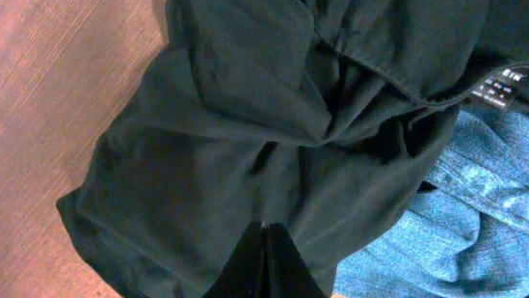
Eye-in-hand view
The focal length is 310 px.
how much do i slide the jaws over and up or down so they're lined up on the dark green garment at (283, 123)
1.0 centimetres to the right and 0.1 centimetres up
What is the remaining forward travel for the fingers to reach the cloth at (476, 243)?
8.0 centimetres
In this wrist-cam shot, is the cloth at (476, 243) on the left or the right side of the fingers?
Right
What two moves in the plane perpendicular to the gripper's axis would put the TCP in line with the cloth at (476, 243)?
13.7 centimetres to the right and 8.3 centimetres down
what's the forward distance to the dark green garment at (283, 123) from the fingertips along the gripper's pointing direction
8.2 centimetres
